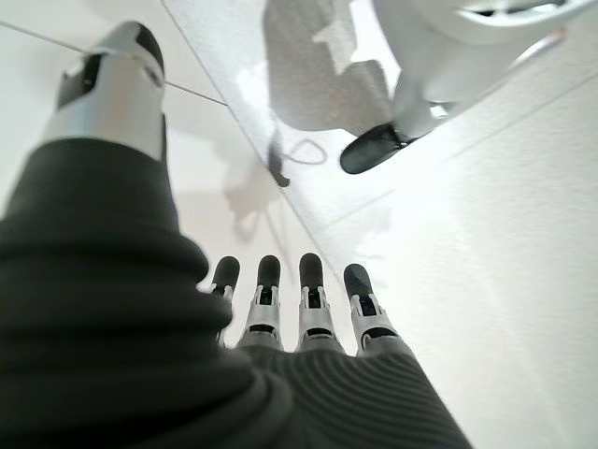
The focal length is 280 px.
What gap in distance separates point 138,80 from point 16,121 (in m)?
0.11

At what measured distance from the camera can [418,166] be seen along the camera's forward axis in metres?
0.52

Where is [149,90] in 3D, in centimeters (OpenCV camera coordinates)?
(-3.6, -3.9, 7.9)

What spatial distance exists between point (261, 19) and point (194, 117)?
0.990 feet

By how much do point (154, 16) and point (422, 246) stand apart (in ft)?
1.90

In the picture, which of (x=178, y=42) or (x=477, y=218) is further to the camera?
(x=477, y=218)

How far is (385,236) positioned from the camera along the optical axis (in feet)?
1.84

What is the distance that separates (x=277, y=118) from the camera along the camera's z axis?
0.53 meters

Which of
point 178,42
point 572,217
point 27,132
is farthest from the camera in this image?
point 572,217

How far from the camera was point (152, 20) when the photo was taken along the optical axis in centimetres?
34.7

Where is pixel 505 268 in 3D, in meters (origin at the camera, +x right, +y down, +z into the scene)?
(0.437, 0.079, 0.530)

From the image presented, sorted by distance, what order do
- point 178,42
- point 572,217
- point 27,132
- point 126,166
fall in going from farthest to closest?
point 572,217 → point 178,42 → point 27,132 → point 126,166

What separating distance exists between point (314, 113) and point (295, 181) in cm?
13.2

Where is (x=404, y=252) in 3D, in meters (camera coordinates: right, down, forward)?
(0.258, 0.049, 0.560)

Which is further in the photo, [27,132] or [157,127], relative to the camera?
[27,132]

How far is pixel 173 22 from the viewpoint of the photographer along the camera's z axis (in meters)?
0.41

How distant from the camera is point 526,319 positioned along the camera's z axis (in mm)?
543

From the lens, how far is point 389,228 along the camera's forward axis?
21.85 inches

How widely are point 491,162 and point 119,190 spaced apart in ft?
2.00

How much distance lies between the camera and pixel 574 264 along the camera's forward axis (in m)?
0.50

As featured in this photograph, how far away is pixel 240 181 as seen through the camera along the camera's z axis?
35.1cm

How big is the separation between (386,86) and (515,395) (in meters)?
0.69

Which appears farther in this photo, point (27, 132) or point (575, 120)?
point (575, 120)
